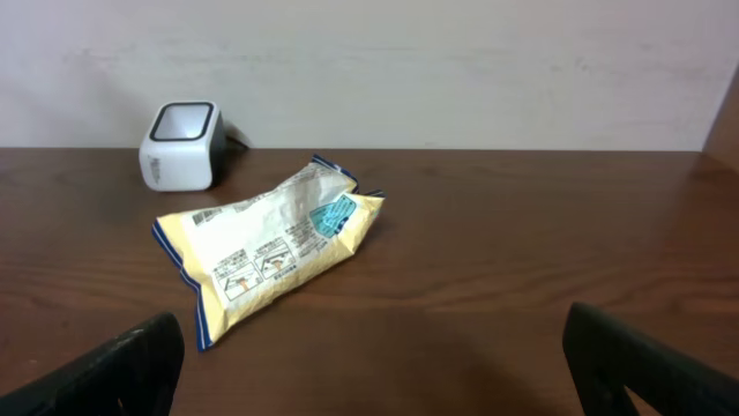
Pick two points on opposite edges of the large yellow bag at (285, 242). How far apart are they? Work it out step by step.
Physical size ≈ 17.8 cm
Opposite edges: (186, 282), (380, 205)
Size in the image = √((380 - 186)² + (282 - 205)²) = 209 px
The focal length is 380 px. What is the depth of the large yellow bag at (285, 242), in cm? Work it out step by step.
Depth = focal length × physical size / size in the image = 380 × 17.8 / 209 = 32.4 cm
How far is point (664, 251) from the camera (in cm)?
37.8
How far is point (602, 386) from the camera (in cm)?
8.3
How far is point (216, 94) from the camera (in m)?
0.563
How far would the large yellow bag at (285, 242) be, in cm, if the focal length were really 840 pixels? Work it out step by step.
Depth = focal length × physical size / size in the image = 840 × 17.8 / 209 = 71.5 cm
